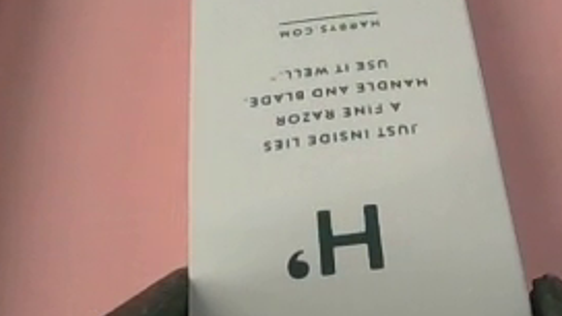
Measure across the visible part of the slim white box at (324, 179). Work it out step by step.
Actual span ≈ 5.5 cm
Edges: (191, 194), (499, 160)
Apparent span = √((499 − 191)² + (194 − 160)²) = 310 px
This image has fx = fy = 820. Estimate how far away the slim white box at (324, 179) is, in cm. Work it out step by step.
Distance from the camera = focal length × actual span / apparent span = 820 × 5.5 / 310 = 14.5 cm
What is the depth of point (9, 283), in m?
0.171
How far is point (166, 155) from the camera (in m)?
0.186
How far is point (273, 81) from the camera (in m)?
0.154
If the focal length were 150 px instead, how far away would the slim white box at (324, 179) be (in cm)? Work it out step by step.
Distance from the camera = focal length × actual span / apparent span = 150 × 5.5 / 310 = 2.7 cm
